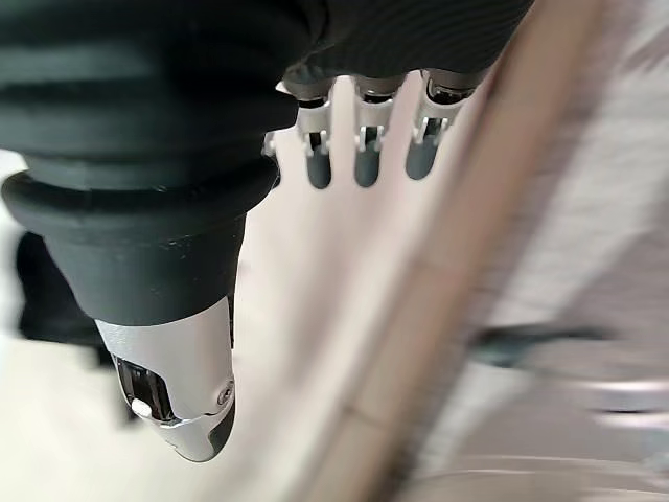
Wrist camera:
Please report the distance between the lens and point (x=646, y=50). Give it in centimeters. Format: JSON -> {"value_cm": 56.2}
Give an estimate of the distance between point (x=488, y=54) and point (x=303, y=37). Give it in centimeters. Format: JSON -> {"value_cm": 6.8}
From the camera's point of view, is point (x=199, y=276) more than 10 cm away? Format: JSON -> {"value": false}
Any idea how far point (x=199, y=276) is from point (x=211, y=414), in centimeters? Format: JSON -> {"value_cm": 4.2}
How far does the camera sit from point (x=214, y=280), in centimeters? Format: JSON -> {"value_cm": 6.4}
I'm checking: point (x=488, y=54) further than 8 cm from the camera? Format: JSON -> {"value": true}
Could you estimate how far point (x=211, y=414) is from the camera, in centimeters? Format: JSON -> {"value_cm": 8.3}
